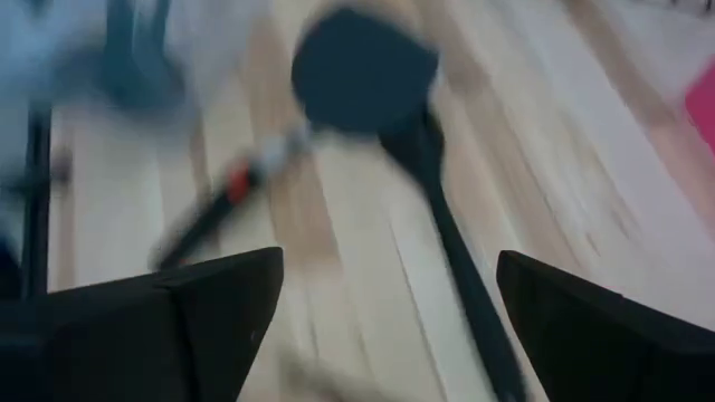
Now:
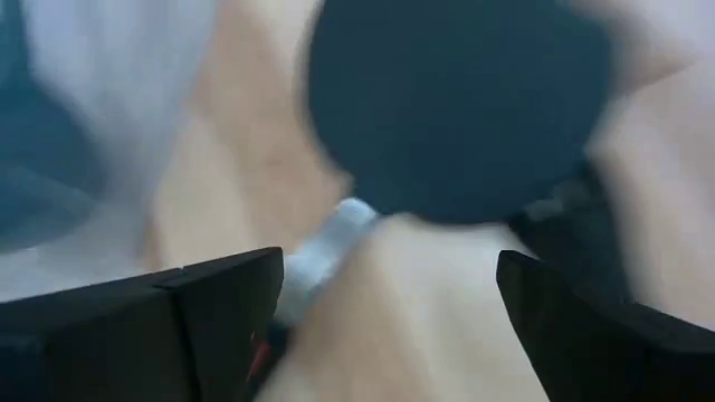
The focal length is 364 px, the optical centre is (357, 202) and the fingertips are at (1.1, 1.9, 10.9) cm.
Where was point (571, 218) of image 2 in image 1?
[410, 134]
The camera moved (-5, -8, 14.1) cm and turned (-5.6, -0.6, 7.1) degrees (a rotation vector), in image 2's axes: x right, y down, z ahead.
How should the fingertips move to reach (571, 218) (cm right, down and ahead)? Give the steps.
In image 1: (410, 134)
Lens distortion: small
Corrected for the turn = (410, 134) rotated by (5.6, 0.6, -7.1) degrees = (404, 90)
Parallax in x = 404 − 571 = -167 px
Pixels from centre = 404 − 357 = 47 px
Depth = (focal length × move right − pixels from centre × move ahead) / parallax = (364 × (-5) − 47 × 14.1) / (-167) = (-1820 − 662.7) / (-167) = -2482.7 / (-167) = 14.9 cm
Right of the camera = (x − centre x) × depth / focal length = (571 − 357) × 14.9 / 364 = 8.8 cm
Down from the camera = (y − centre y) × depth / focal length = (218 − 202) × 14.9 / 364 = 0.7 cm
From the fingertips = (right, down, depth) − fingertips = (8.8, 0.7, 14.9) − (1.1, 1.9, 10.9) = (7.7, -1.2, 4.0) cm
If I closed now, would that point be between the fingertips? no
